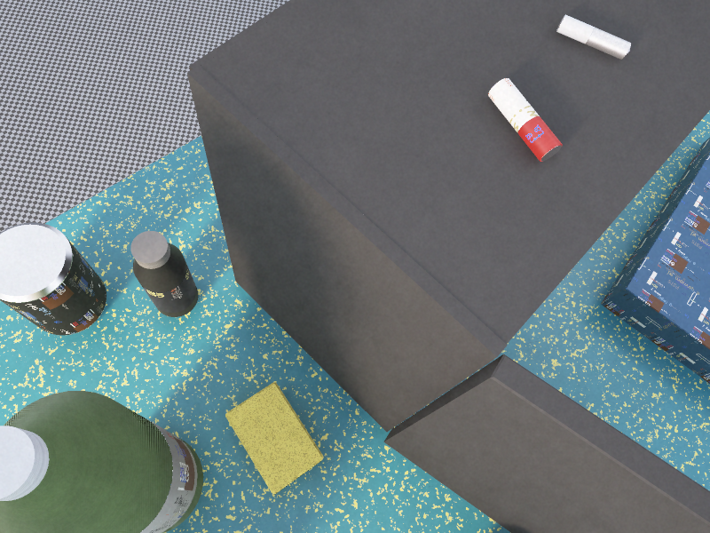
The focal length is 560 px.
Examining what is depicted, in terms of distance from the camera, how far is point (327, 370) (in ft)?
1.884

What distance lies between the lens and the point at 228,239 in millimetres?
502

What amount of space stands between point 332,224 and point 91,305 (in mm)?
347

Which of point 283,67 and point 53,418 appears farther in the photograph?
point 283,67

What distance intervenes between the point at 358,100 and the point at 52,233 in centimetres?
32.2

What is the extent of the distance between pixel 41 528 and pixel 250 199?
0.714ft

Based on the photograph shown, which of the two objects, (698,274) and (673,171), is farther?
(673,171)

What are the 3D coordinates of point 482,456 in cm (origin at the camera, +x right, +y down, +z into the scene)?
(8.6, 12.9, 38.3)

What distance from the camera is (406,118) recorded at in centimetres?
31.6

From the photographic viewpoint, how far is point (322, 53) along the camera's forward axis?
1.074 ft

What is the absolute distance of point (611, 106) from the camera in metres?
0.337

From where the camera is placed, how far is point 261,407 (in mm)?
533

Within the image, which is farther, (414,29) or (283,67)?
(414,29)

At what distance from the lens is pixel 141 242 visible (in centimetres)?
47.7

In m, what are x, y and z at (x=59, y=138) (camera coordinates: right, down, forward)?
(-0.897, -0.390, 1.714)

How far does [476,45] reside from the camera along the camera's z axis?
0.343 m

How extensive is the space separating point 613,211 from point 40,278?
0.439 meters
